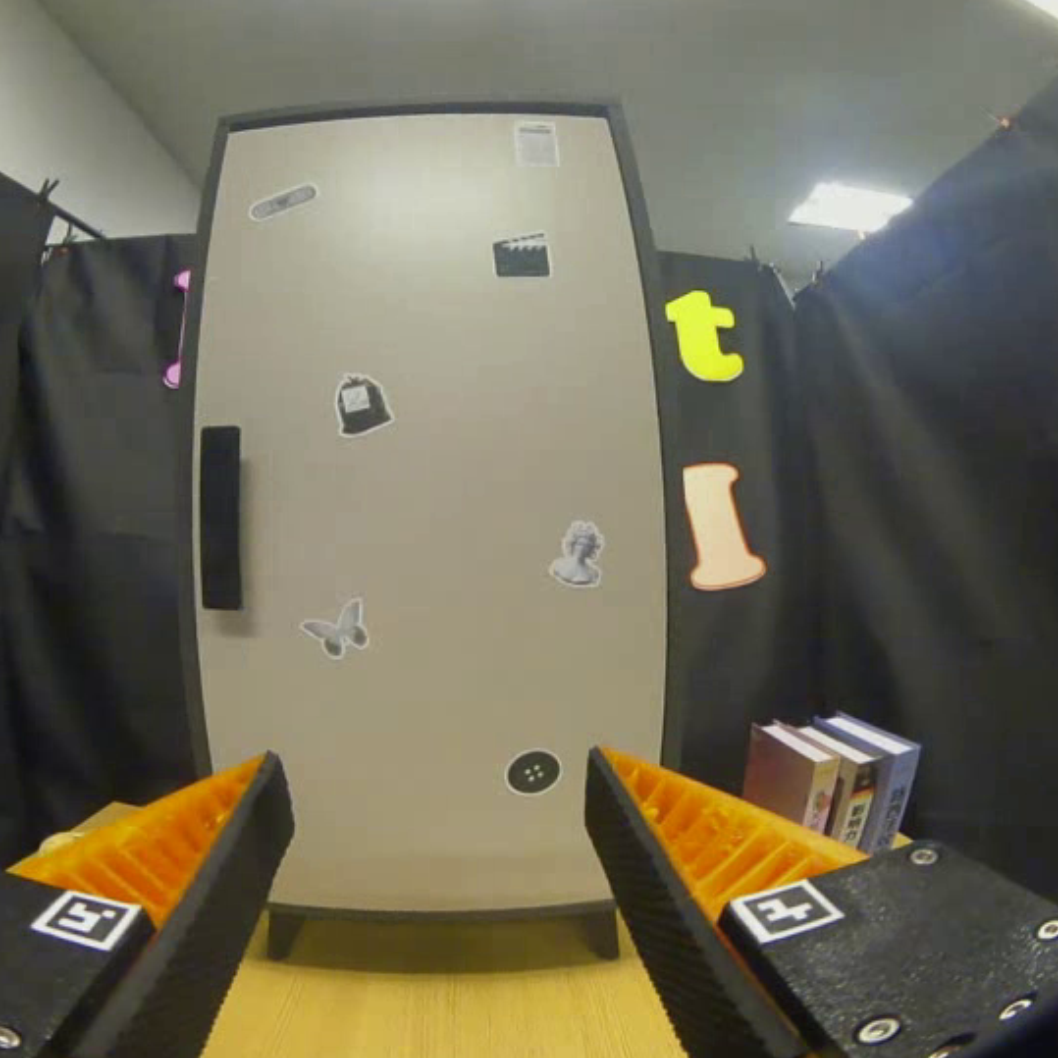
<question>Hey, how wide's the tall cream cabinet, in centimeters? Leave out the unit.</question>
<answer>34.6</answer>
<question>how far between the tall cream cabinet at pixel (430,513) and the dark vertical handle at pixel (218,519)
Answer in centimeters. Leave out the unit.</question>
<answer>15.6</answer>
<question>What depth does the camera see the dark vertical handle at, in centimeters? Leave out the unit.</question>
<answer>45.2</answer>
